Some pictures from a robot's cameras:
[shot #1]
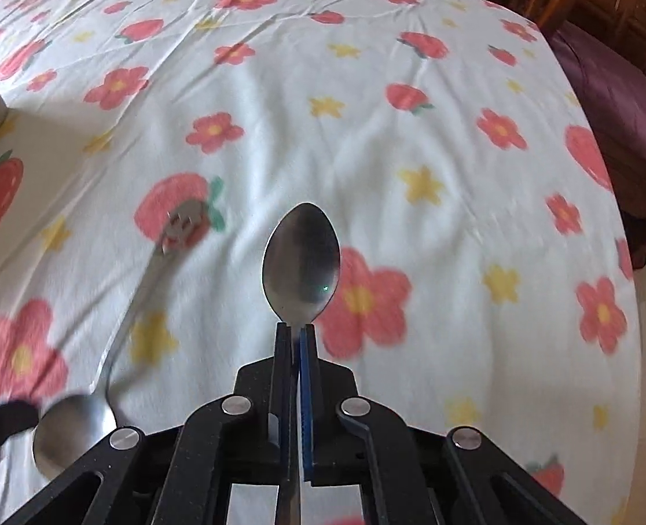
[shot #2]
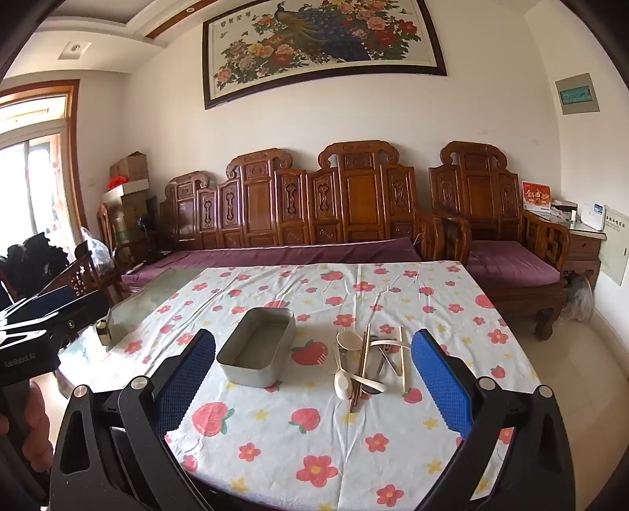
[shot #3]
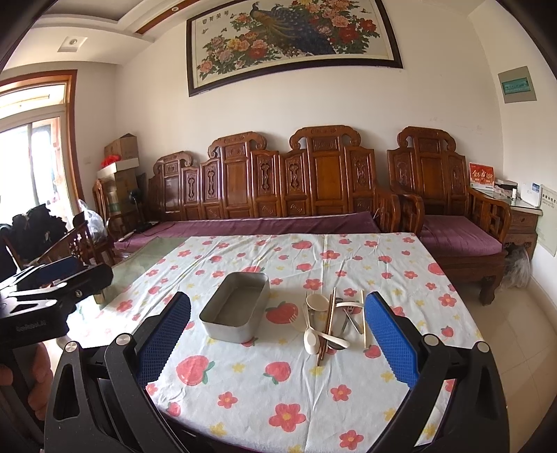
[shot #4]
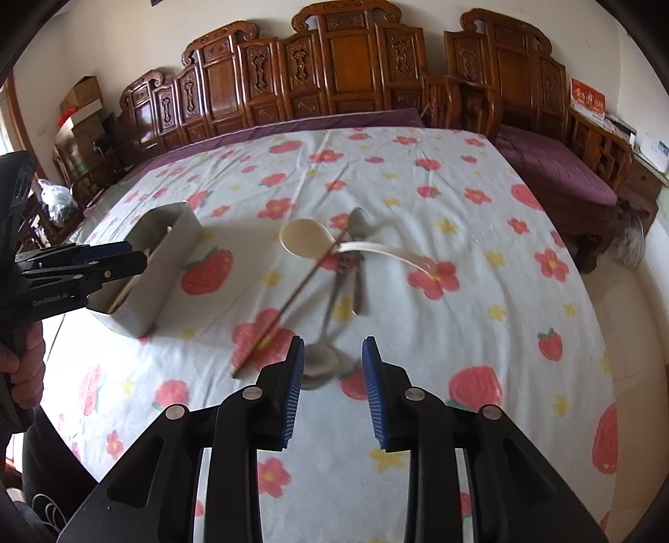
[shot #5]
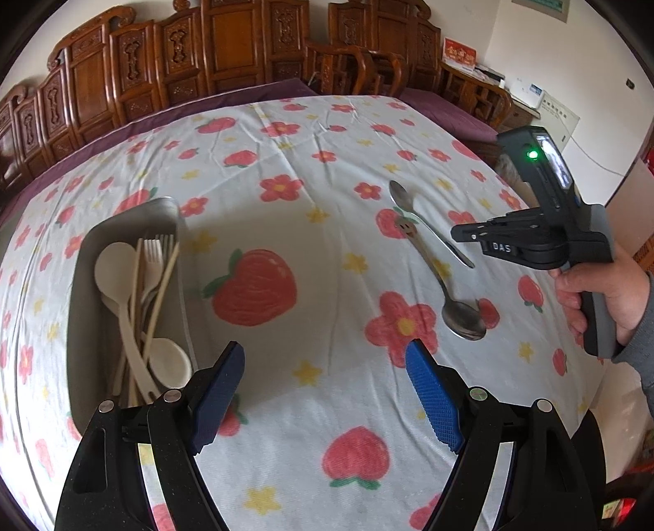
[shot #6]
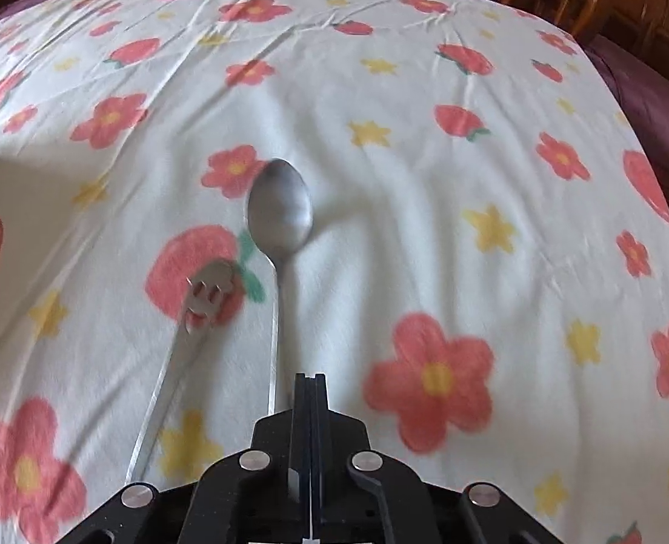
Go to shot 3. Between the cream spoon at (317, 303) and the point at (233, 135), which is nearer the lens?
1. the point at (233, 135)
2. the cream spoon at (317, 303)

2. the cream spoon at (317, 303)

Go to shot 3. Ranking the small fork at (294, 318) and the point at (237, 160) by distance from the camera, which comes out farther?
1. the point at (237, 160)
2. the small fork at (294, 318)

1. the point at (237, 160)

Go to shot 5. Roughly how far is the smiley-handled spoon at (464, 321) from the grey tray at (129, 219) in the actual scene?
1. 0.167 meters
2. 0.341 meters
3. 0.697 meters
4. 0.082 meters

2. 0.341 meters

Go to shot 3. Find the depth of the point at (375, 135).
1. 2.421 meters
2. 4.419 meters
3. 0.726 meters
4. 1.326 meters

4. 1.326 meters

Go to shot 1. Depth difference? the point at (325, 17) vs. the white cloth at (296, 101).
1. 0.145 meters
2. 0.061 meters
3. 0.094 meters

2. 0.061 meters

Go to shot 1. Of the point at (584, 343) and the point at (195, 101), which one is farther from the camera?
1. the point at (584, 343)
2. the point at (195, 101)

2. the point at (195, 101)

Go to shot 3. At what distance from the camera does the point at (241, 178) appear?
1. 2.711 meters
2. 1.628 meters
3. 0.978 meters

2. 1.628 meters

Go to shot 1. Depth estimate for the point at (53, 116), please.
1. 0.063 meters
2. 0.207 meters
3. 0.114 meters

2. 0.207 meters

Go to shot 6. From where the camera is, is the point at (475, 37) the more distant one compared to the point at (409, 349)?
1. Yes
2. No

1. Yes

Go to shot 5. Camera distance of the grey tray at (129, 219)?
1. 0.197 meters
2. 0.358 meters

1. 0.197 meters

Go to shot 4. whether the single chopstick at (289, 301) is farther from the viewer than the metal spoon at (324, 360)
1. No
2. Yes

2. Yes

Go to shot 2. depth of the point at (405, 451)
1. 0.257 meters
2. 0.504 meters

1. 0.257 meters

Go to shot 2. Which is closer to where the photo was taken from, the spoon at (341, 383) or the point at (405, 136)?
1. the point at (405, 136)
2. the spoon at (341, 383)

2. the spoon at (341, 383)

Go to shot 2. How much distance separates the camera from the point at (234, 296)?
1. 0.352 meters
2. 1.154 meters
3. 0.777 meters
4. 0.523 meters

3. 0.777 meters

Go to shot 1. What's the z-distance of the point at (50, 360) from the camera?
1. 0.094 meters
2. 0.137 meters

2. 0.137 meters

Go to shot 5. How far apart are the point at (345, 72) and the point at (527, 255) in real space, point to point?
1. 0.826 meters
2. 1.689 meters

1. 0.826 meters

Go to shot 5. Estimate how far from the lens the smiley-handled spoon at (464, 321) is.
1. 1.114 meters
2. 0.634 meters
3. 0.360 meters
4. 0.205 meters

4. 0.205 meters

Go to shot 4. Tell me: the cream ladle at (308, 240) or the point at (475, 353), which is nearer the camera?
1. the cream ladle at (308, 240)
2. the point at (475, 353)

2. the point at (475, 353)

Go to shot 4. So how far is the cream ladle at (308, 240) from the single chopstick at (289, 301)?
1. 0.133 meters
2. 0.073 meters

2. 0.073 meters

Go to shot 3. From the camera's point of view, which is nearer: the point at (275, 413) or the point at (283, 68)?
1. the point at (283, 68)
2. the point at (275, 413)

2. the point at (275, 413)

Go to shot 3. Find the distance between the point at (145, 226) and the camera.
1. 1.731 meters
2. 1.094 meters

1. 1.731 meters

